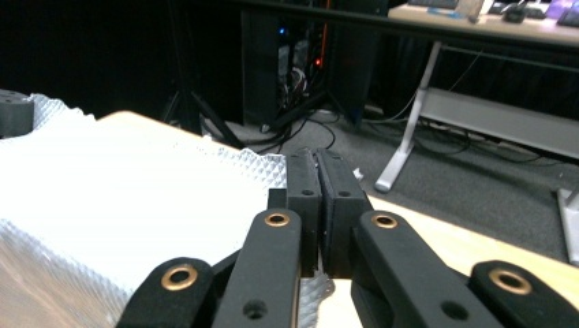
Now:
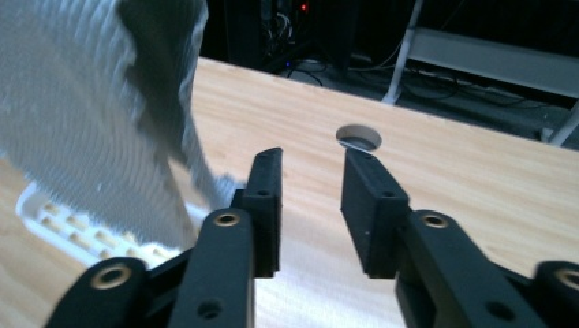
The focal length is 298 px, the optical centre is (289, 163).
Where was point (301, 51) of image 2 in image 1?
[314, 102]
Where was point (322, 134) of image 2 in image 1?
hidden
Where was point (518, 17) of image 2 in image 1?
[526, 79]
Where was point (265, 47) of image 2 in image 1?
[281, 99]
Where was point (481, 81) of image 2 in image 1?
[493, 137]
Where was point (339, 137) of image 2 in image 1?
hidden
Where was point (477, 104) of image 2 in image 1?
[489, 160]
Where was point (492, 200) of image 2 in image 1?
out of view
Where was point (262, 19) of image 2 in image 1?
[279, 75]
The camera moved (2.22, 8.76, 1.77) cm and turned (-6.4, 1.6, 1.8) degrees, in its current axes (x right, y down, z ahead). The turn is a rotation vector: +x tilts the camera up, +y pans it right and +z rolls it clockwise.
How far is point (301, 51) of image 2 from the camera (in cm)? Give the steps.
In image 1: (314, 102)
Lens distortion: small
Without the rotation = (314, 102) rotated by (6.4, -1.6, -1.8) degrees = (304, 66)
Parallax in y = 66 - 51 = 15 px
Pixels from centre = 66 - 163 = -97 px
Depth = (focal length * move down - pixels from centre * move ahead) / parallax = (298 * 8.76 - (-97) * 1.77) / 15 = (2610.48 - (-171.69)) / 15 = 2782.17 / 15 = 185.5 cm
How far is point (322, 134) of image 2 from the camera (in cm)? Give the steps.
In image 1: hidden, so can't triangulate
Estimated depth ≈ 32.7 cm
